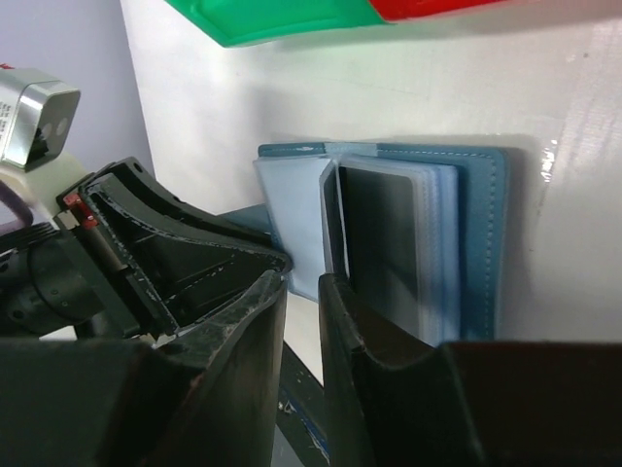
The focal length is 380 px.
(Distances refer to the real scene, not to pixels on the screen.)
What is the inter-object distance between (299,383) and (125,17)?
0.499 m

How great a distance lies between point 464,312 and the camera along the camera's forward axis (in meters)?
0.139

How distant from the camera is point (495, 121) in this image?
117 millimetres

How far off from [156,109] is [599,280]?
495mm

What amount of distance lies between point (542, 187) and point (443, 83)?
47 mm

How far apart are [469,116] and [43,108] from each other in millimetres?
180

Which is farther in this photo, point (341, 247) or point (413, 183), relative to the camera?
point (341, 247)

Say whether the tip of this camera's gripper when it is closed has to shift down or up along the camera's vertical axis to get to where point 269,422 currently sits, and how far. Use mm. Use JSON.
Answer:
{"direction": "down", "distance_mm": 30}

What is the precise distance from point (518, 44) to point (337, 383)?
4.03 inches

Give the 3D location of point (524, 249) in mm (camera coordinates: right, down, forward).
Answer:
(68, 6, 119)

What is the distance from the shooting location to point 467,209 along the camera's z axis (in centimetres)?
12.5

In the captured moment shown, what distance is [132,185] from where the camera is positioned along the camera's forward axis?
0.221m

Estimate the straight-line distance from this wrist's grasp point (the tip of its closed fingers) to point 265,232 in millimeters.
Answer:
97

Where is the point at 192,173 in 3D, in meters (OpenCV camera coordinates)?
(-0.128, -0.063, 0.421)

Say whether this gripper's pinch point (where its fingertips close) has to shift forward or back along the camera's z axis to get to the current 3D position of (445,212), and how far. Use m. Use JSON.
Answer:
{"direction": "back", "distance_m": 0.024}

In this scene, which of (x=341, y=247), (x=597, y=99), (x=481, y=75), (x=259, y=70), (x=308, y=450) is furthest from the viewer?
(x=308, y=450)

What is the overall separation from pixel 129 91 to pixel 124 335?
1.673 feet

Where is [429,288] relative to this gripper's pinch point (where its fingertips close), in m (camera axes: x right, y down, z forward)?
(0.046, 0.002, -0.011)

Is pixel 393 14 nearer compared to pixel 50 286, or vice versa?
pixel 393 14

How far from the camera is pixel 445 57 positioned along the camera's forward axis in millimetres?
125

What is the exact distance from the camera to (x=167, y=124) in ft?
1.505

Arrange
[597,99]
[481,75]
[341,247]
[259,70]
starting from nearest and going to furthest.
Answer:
1. [597,99]
2. [481,75]
3. [341,247]
4. [259,70]

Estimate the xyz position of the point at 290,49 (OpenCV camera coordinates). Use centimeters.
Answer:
(-1.0, -9.5, 19.9)

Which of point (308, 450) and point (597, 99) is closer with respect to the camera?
point (597, 99)

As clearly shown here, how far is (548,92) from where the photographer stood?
0.102 meters

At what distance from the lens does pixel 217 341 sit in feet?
0.252

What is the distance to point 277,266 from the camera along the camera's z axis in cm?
22.4
